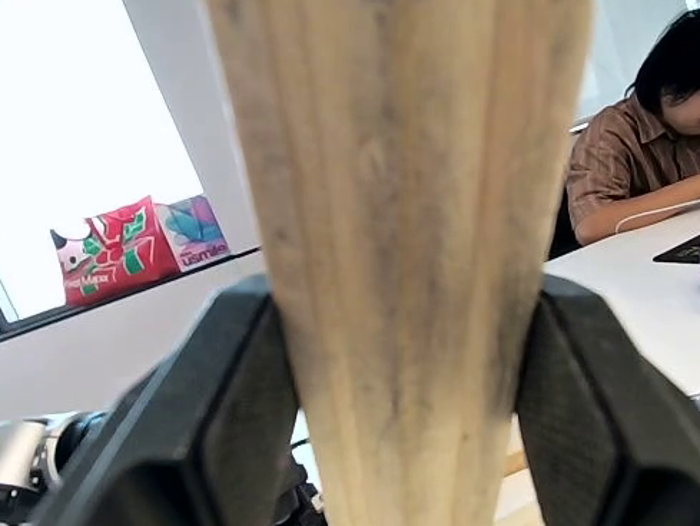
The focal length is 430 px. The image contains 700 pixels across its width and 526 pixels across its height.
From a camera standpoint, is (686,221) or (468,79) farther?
(686,221)

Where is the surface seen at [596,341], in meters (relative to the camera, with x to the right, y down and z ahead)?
(0.035, 0.011, 0.059)

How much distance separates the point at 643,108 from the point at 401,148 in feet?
3.897

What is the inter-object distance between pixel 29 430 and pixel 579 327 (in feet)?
1.373

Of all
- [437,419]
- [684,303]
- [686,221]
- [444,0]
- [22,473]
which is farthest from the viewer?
[686,221]

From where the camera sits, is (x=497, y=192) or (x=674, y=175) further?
(x=674, y=175)

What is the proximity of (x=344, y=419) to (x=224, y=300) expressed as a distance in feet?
0.101

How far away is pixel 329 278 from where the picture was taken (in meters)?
0.067

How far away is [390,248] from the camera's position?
6.4 centimetres

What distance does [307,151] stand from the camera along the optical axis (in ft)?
0.200

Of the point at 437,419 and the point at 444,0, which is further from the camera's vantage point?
the point at 437,419

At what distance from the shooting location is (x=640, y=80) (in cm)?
95.2

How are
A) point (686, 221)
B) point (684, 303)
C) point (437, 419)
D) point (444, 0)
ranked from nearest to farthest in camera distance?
point (444, 0), point (437, 419), point (684, 303), point (686, 221)

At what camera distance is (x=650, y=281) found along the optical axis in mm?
578

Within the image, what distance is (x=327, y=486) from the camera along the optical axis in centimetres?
9.5

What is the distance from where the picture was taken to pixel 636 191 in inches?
37.07

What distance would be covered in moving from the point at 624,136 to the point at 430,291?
113.0cm

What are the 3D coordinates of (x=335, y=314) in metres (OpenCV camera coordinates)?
(-0.002, 0.008, 0.069)

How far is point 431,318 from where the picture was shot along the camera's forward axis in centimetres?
6.8

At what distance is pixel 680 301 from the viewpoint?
0.493 meters

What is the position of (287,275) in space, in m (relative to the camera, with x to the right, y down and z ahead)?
(-0.010, 0.002, 0.068)

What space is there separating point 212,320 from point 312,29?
0.044m
